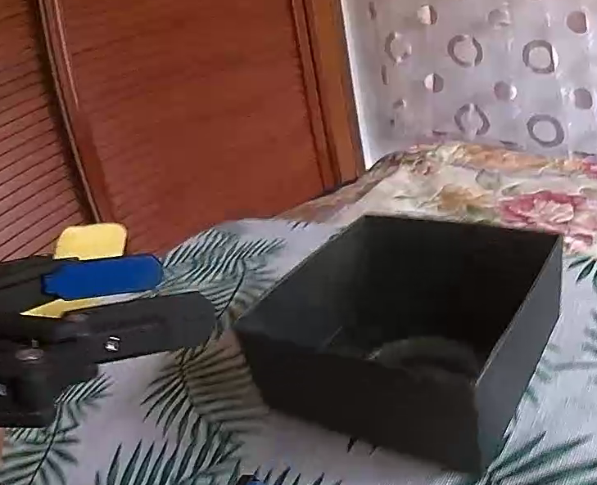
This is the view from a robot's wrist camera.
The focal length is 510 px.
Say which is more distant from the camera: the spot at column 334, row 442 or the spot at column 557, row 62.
spot at column 557, row 62
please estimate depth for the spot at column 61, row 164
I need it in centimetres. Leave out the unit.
91.4
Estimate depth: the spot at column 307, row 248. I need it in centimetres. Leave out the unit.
44.0
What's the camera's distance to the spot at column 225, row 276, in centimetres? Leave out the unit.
43.3
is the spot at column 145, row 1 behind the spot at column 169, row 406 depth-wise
Yes
